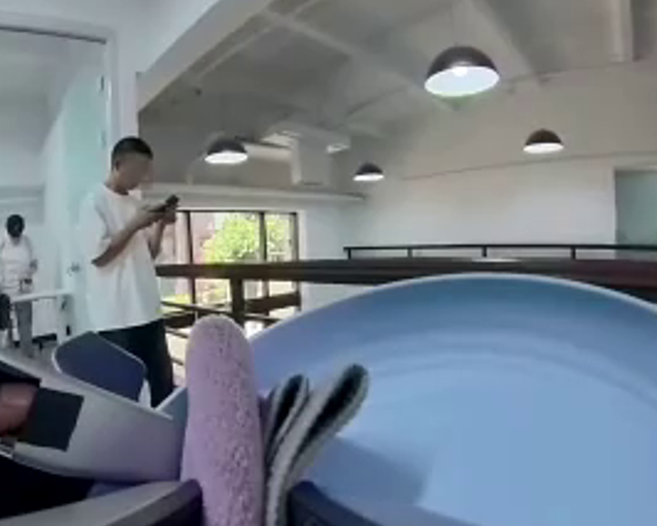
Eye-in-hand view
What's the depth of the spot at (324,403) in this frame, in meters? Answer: 0.10 meters
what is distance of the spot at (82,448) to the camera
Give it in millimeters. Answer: 97 millimeters
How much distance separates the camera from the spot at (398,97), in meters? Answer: 6.01 meters
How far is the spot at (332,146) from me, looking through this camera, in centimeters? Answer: 555 centimeters
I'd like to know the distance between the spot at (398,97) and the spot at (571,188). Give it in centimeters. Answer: 305 centimeters
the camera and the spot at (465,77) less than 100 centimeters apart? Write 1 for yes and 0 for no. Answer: 0
